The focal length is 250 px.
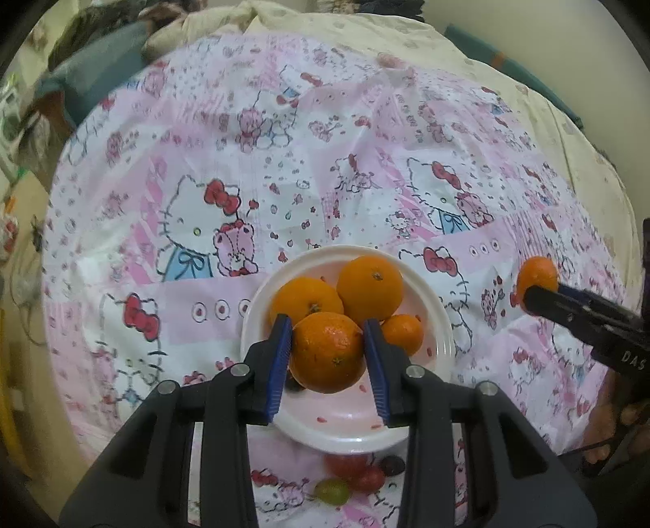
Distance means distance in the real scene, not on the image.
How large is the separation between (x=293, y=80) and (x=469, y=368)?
1.797 feet

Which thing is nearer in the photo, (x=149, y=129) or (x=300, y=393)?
(x=300, y=393)

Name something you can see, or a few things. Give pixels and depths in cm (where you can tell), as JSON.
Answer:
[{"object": "white plate", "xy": [442, 325], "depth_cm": 23.0}, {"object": "cream duvet", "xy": [325, 24]}]

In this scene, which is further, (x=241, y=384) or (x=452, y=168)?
(x=452, y=168)

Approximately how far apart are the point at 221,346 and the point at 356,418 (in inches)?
5.38

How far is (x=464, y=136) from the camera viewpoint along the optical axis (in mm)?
396

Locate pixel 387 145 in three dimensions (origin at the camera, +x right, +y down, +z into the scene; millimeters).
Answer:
(97, -184, 362)

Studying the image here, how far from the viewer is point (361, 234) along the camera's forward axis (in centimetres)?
28.4

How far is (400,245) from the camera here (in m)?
0.281

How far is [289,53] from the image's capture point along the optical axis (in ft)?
1.364

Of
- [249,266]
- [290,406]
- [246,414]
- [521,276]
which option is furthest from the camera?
[249,266]

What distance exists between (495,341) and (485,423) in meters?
0.265

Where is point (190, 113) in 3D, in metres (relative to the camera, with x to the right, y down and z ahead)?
(-0.193, -0.209, 0.271)

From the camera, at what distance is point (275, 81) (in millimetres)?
353

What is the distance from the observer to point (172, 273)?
0.686 ft

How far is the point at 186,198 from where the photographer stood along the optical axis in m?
0.251

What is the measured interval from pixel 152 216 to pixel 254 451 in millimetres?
258

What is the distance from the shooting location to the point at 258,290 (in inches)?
8.58
